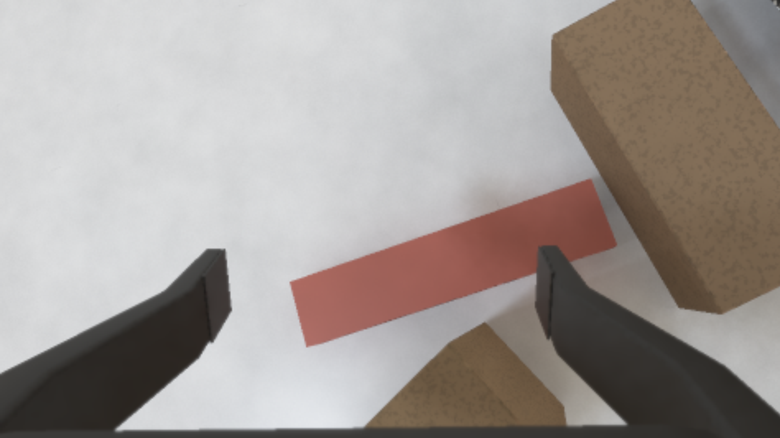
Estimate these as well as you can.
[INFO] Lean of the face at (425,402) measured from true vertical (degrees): 90°
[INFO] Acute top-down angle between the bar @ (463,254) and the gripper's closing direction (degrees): 17°
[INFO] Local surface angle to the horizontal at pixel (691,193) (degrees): 0°
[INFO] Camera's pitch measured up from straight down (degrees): 15°
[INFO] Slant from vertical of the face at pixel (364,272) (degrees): 90°
